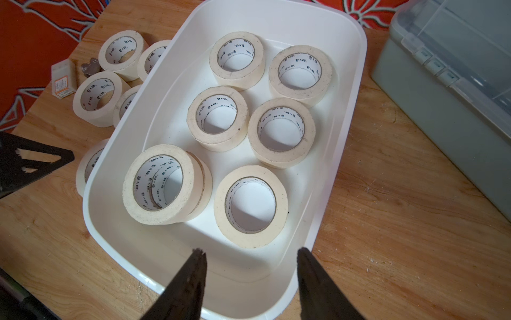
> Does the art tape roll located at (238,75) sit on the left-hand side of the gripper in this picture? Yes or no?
yes
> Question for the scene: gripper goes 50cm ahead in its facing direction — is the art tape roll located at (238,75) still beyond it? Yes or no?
no
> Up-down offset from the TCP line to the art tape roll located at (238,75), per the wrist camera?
A correction of 6.3cm up.
